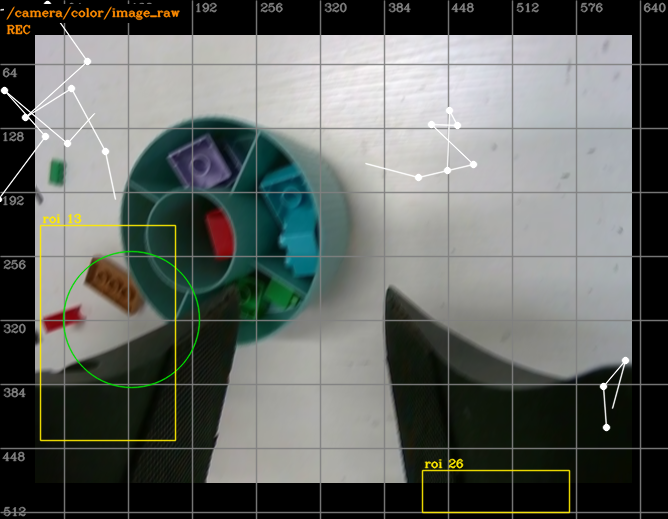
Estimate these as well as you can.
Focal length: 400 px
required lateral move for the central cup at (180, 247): left
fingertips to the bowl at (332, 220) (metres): 0.113
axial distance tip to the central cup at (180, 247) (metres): 0.084
